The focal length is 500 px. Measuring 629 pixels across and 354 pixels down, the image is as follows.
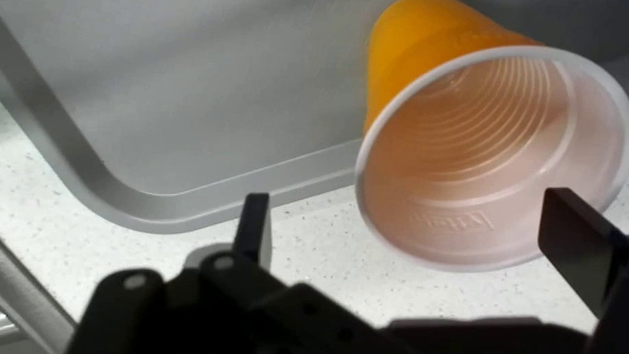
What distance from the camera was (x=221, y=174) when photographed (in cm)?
31.2

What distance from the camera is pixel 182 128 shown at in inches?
11.54

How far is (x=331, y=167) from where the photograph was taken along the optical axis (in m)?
0.299

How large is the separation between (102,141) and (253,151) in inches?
3.52

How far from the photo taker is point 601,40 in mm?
266

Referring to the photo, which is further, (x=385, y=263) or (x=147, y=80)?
(x=385, y=263)

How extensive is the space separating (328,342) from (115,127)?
0.247 metres

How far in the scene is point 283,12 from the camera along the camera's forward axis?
0.837 feet

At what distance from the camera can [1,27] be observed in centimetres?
25.5

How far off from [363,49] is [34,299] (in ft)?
0.996

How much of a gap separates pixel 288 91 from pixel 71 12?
11.9cm

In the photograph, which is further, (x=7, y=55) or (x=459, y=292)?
(x=459, y=292)

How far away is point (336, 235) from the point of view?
346 millimetres

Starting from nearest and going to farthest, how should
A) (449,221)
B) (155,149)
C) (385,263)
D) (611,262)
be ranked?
(611,262)
(449,221)
(155,149)
(385,263)

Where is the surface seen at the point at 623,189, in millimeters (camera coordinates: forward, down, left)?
(326, 8, -199)

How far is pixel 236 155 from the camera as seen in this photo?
1.001 feet

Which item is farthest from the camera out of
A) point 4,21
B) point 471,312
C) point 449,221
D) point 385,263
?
point 471,312

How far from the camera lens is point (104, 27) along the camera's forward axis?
258mm

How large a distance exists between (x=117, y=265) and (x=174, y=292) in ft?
0.887

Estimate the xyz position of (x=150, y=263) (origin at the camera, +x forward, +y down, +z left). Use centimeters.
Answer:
(35.9, 6.1, 11.6)

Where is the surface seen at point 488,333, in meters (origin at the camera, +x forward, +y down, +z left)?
(0.093, 0.028, -0.032)

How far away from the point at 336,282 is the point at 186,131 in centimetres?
15.8

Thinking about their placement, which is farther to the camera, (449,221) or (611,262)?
(449,221)
